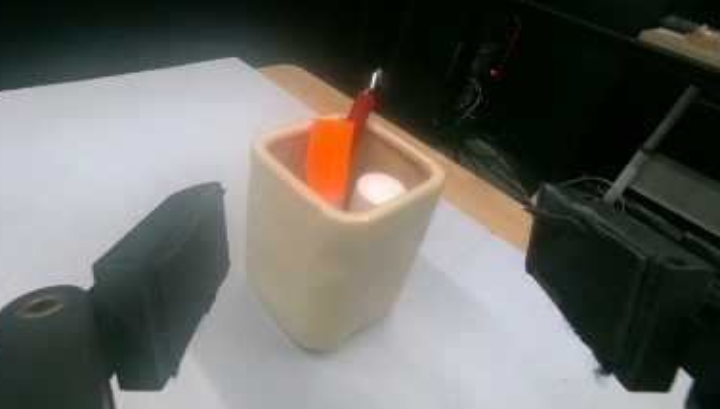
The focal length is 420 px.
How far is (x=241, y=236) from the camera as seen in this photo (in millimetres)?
300

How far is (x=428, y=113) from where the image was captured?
1674 millimetres

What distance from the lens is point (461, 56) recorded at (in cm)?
172.1

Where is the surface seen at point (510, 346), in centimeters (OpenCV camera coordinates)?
(9.8, 9.3, 27.6)

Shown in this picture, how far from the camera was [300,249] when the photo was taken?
0.635 ft

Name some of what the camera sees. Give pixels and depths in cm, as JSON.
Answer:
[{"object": "red pen", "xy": [361, 109], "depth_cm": 23.3}]

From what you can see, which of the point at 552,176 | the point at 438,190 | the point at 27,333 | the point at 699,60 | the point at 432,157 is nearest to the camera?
the point at 27,333

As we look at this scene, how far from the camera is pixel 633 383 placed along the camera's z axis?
0.073 meters

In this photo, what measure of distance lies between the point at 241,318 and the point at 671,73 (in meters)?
0.948

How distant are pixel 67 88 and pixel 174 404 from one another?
1.169 feet

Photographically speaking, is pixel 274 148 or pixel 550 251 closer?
pixel 550 251

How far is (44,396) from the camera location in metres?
0.045

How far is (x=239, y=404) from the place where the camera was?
0.211 metres

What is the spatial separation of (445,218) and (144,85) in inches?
13.64

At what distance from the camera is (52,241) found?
26.0cm

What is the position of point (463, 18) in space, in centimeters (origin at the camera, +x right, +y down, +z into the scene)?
(36.1, -65.5, 145.2)

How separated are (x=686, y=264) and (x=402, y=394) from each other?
0.640 ft

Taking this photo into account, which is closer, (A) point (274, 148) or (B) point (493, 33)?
(A) point (274, 148)
